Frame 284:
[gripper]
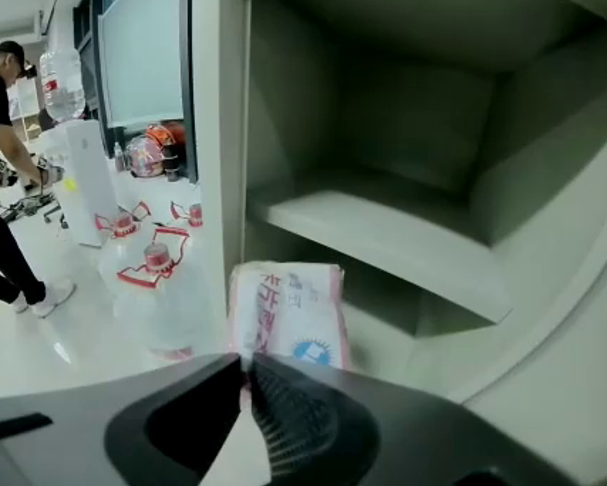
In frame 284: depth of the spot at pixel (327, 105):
362 millimetres
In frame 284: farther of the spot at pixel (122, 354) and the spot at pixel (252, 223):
the spot at pixel (122, 354)
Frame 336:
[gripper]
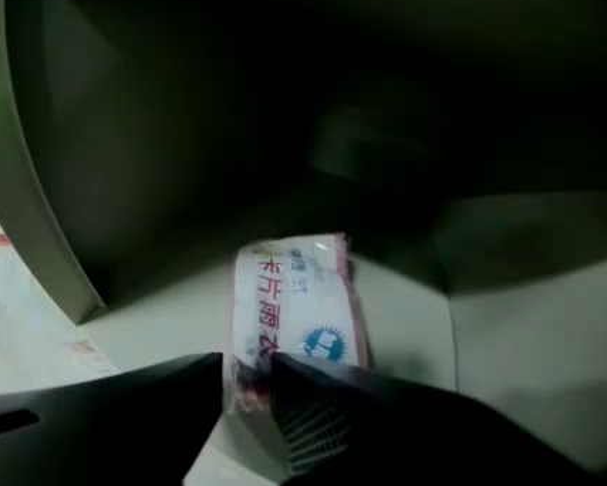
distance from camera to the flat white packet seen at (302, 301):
134 millimetres
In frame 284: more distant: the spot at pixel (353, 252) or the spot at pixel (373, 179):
the spot at pixel (373, 179)
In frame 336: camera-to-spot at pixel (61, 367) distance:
66 millimetres
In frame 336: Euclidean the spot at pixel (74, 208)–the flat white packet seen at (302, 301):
159 millimetres
